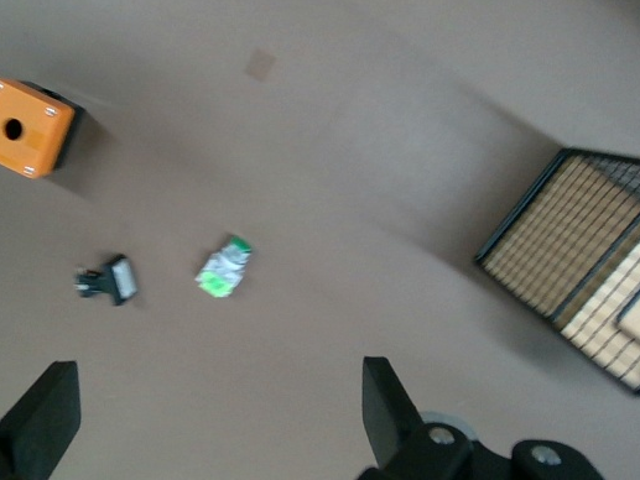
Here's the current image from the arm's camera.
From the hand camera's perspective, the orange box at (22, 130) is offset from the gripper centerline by 0.092 m up.
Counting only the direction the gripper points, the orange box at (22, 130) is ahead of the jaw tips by 0.319 m.
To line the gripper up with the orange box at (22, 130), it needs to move 0.220 m left.
